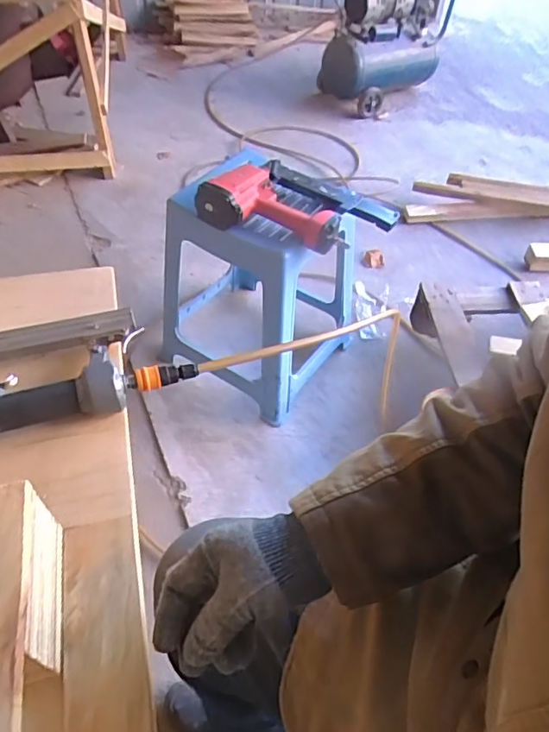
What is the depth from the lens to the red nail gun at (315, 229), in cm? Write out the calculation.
Edges: (199, 184), (391, 228)
Real span across the line of sight ≈ 37.1 cm
Apparent span = √((391 − 199)² + (228 − 184)²) = 197 px
Focal length ≈ 540 px
Distance from the camera = focal length × real span ÷ apparent span = 540 × 37.1 ÷ 197 = 101.7 cm
